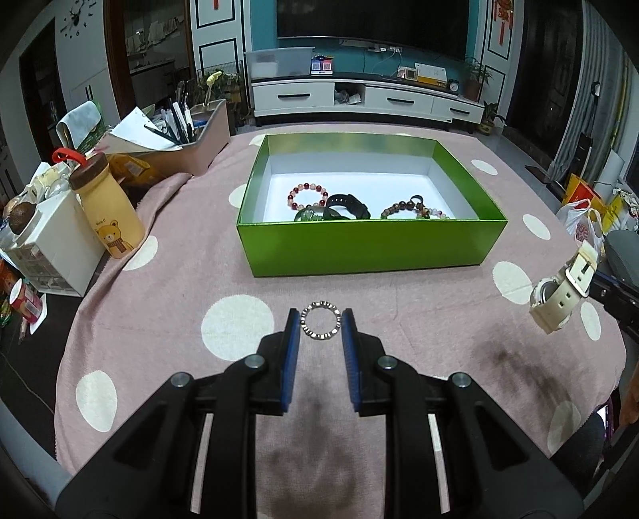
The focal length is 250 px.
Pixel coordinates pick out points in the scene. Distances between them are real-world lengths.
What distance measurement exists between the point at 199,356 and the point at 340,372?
0.13m

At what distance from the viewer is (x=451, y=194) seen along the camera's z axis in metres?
0.32

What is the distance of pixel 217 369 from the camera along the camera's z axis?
184mm

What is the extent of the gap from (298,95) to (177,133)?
58.82 inches

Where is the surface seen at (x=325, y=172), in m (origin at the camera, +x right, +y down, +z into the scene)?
(0.010, -0.130, 0.383)

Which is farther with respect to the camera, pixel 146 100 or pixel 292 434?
pixel 146 100

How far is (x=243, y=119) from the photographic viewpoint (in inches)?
66.54

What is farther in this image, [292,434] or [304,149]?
[304,149]

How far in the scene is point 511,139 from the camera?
196.2 cm

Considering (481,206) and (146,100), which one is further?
(146,100)

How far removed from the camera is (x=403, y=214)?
0.32 metres

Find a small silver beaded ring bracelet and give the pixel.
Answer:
[320,325]

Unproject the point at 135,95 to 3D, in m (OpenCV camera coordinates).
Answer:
(-2.076, -1.781, 1.745)

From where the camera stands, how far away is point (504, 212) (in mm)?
337

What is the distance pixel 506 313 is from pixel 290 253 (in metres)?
0.25

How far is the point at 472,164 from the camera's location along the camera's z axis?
1.472ft

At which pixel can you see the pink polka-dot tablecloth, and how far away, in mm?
(168, 288), 237 mm

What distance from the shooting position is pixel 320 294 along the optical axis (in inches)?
9.38

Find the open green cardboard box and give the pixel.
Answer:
(372, 248)

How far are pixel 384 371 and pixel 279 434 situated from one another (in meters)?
0.14

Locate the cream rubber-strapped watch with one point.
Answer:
(559, 292)
